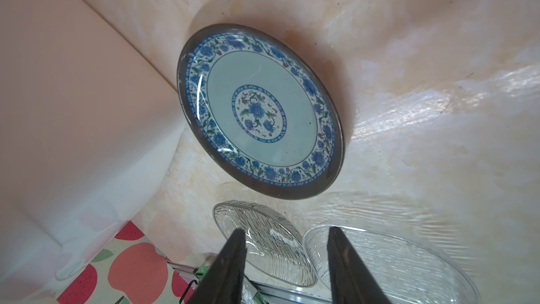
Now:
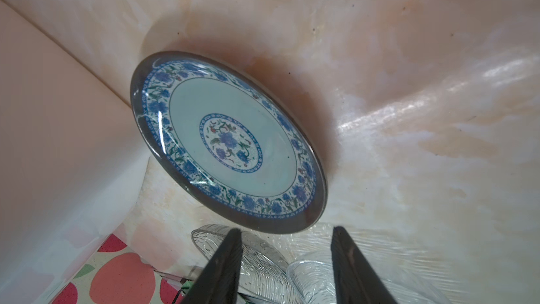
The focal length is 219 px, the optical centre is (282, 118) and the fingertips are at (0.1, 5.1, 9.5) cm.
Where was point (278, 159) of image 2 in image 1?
[301, 126]
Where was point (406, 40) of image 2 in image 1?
[413, 9]
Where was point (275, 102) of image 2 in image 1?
[306, 65]
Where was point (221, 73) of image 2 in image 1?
[258, 44]
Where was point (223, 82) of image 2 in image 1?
[258, 53]
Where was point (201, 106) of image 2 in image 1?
[235, 79]
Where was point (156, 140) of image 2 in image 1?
[192, 112]
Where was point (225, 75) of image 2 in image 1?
[261, 46]
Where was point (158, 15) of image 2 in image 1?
out of view
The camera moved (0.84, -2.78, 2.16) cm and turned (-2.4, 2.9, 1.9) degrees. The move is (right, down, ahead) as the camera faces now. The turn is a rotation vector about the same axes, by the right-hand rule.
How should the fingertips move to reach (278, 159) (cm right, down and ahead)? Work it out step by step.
Match in image 1: (301, 126)
Lens distortion: small
With the camera's turn undone = (301, 126) rotated by (2.4, -2.9, -1.9) degrees = (290, 116)
Shift in y = 116 - 159 = -43 px
Pixels from centre = 116 - 118 = -2 px
Depth = (focal length × move down - pixels from centre × move ahead) / shift = (219 × (-2.78) - (-2) × 2.16) / (-43) = (-608.82 - (-4.32)) / (-43) = -604.5 / (-43) = 14.1 cm
Right of the camera ≈ -0.2 cm
Down from the camera ≈ 2.5 cm
Offset = (right, down, depth) - fingertips = (-0.2, 2.5, 14.1) - (0.1, 5.1, 9.5) = (-0.3, -2.6, 4.6) cm
If I closed now, would that point be between the fingertips? no
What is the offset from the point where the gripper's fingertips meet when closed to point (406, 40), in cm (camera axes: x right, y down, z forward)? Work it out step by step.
Match in image 1: (413, 9)
Lens distortion: small, but non-square pixels can throw off triangulation
Depth ≈ 8.6 cm
Right of the camera ≈ 4.8 cm
Down from the camera ≈ -2.8 cm
Offset = (right, down, depth) - fingertips = (4.8, -2.8, 8.6) - (0.1, 5.1, 9.5) = (4.7, -7.9, -0.9) cm
If I closed now, would that point be between the fingertips? no
